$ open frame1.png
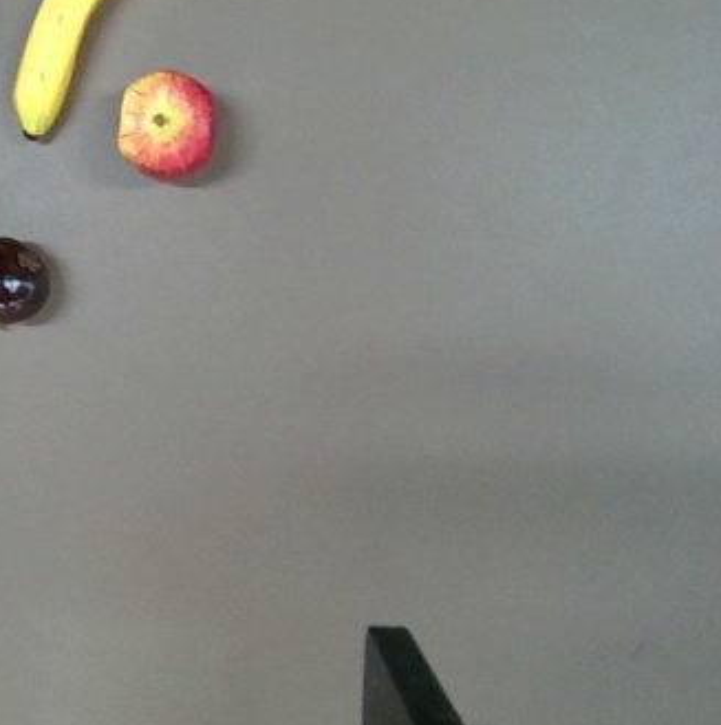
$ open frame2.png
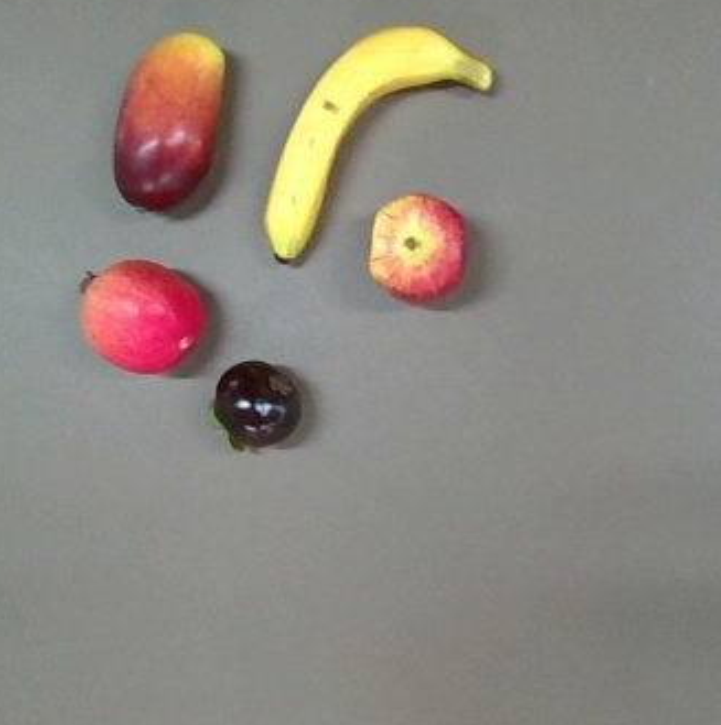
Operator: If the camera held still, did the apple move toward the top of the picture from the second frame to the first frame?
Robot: yes
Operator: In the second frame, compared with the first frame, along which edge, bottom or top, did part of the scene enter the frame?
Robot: top
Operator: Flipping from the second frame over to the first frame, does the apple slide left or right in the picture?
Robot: left
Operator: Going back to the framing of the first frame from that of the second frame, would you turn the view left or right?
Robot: right
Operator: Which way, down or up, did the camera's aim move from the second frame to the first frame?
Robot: down
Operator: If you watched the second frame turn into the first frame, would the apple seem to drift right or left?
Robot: left
